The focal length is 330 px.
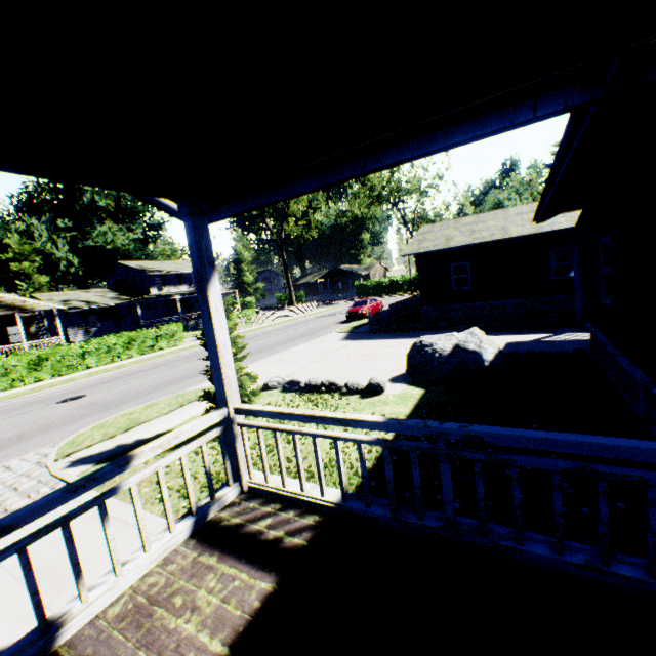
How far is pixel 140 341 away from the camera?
2369 cm

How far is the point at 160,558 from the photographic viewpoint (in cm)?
312

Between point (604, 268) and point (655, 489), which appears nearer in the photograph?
point (655, 489)

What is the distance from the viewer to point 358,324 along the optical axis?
24.5 m

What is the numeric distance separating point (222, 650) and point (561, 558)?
2.51m

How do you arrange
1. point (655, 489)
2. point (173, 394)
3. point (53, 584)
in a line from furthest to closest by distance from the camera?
point (173, 394) → point (53, 584) → point (655, 489)

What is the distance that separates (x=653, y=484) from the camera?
6.86 ft

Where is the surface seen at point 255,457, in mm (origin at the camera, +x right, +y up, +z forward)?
(-1498, -2688, 6801)

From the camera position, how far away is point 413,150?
2873 millimetres

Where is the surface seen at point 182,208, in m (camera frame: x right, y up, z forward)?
(-1.61, 1.32, 3.63)

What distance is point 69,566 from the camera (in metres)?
4.57

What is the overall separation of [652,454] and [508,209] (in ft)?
77.9

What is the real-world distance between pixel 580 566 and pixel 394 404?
6.33 m

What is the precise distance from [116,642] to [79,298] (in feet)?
146

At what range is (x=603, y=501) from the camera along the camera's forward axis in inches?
88.9

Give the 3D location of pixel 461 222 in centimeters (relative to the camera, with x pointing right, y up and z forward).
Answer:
(913, 717, 2239)

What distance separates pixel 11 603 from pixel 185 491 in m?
2.35

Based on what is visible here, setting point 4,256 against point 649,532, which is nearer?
point 649,532

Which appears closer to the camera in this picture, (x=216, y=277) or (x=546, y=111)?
(x=546, y=111)

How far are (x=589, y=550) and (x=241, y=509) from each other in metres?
3.23

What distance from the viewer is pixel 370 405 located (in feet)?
29.1

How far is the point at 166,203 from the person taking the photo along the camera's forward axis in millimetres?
3998

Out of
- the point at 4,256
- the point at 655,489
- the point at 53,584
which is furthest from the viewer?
the point at 4,256
